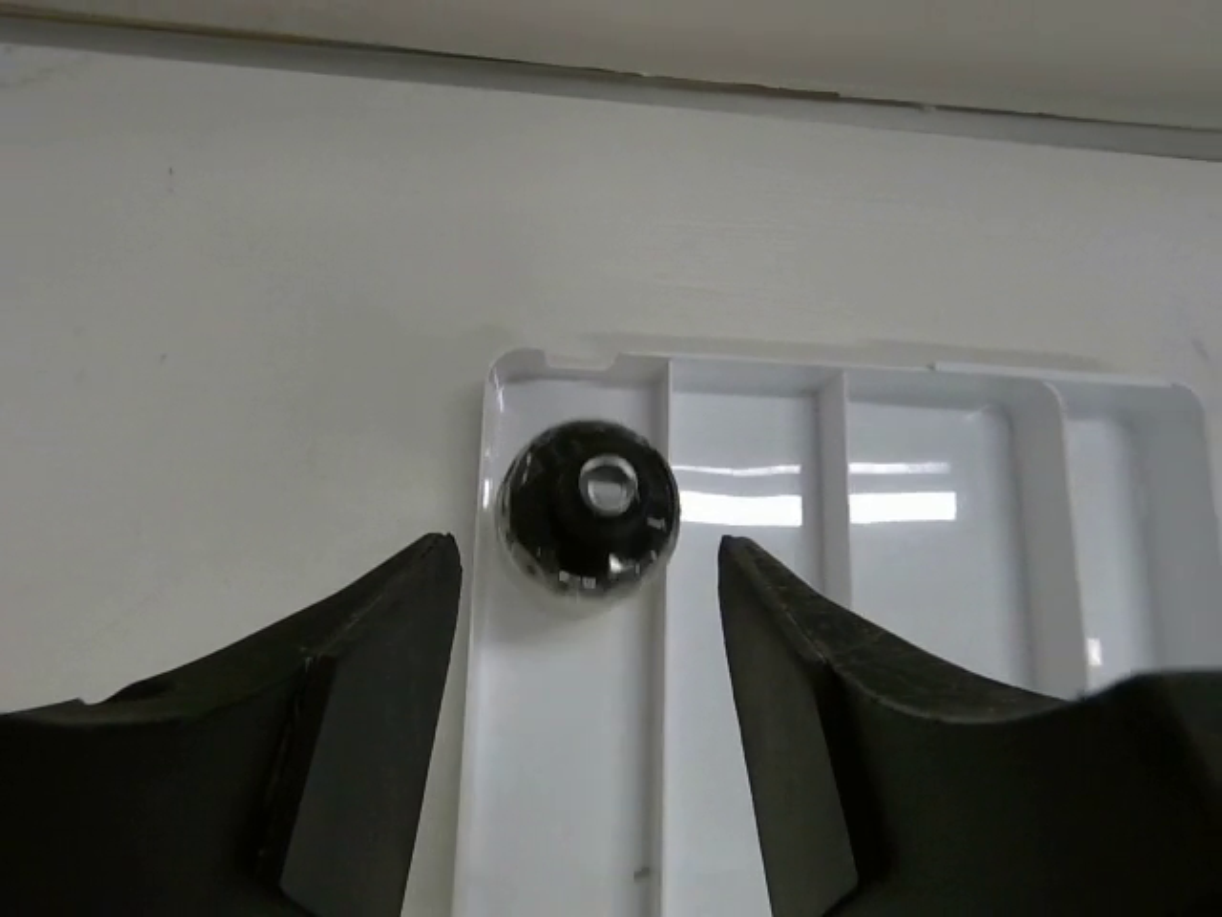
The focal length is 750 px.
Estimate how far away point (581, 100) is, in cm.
39.1
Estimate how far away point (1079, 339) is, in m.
0.390
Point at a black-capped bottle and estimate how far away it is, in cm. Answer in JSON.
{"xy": [587, 509], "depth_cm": 22.2}
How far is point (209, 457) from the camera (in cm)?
33.5
